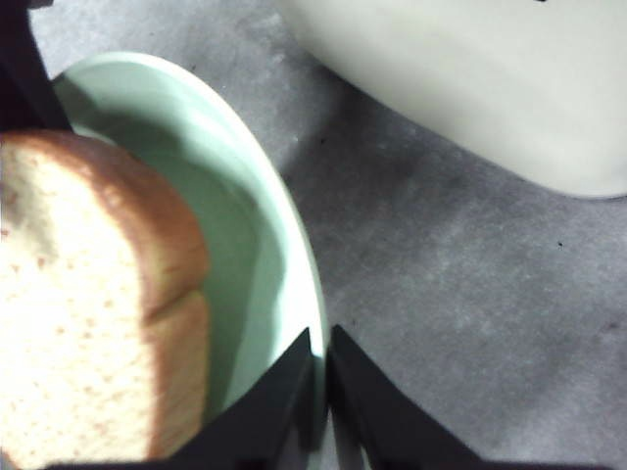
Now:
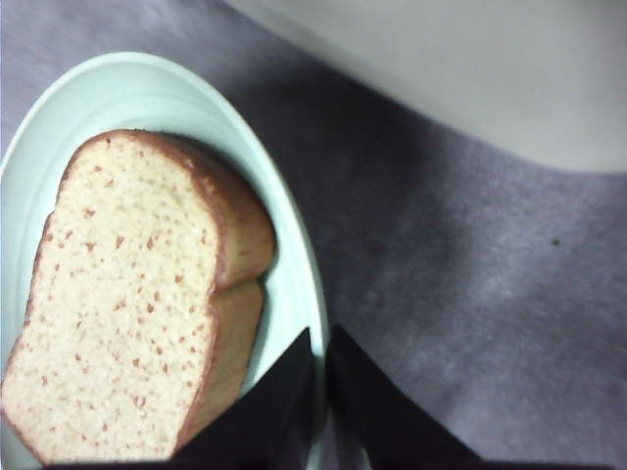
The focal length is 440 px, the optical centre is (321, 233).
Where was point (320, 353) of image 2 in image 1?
moved
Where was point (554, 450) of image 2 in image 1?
[555, 377]
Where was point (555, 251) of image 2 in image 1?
[559, 250]
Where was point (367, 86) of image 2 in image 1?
[433, 137]
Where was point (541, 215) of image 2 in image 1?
[550, 227]
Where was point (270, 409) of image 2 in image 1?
on the gripper
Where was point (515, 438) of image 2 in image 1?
[530, 369]
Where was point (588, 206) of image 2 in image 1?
[581, 222]
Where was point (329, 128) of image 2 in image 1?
[404, 163]
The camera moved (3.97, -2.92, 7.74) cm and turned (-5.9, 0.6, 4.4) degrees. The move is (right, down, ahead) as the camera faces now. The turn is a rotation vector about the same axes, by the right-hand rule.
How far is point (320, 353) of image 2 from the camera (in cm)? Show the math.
In image 1: it moved, so can't triangulate
Depth by eye ≈ 10.4 cm
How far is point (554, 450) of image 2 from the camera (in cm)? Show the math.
In image 1: (555, 377)
Lens distortion: small
Without the rotation = (555, 377) rotated by (5.9, -0.6, -4.4) degrees = (552, 310)
Shift in y = 310 - 450 = -140 px
Pixels from centre = 310 - 233 = 77 px
Depth = (focal length × move down - pixels from centre × move ahead) / shift = (440 × (-2.92) - 77 × 7.74) / (-140) = (-1284.8 - 595.98) / (-140) = -1880.78 / (-140) = 13.4 cm
